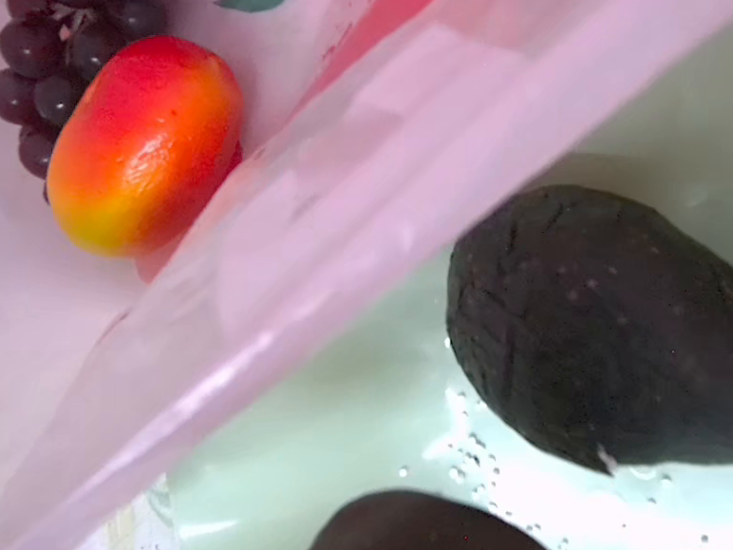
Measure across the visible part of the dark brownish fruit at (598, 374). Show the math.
Actual size ≈ 5.2 cm
Endpoints: (545, 450), (693, 239)
Size in pixels = √((693 − 545)² + (450 − 239)²) = 258 px
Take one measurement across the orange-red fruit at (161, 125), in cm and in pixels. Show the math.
Actual size ≈ 7.3 cm
Endpoints: (77, 243), (213, 53)
Size in pixels = √((213 − 77)² + (243 − 53)²) = 234 px
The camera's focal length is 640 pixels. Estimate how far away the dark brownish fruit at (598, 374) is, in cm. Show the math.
Depth = focal length × actual size / size in pixels = 640 × 5.2 / 258 = 12.9 cm
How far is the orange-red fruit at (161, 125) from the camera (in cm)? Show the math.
Depth = focal length × actual size / size in pixels = 640 × 7.3 / 234 = 20.0 cm
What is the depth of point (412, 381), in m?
0.19
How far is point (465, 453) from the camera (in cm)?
19.9
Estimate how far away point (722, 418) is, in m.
0.13
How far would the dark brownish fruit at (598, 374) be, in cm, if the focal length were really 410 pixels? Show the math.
Depth = focal length × actual size / size in pixels = 410 × 5.2 / 258 = 8.3 cm
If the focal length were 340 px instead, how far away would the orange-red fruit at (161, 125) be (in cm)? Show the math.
Depth = focal length × actual size / size in pixels = 340 × 7.3 / 234 = 10.6 cm
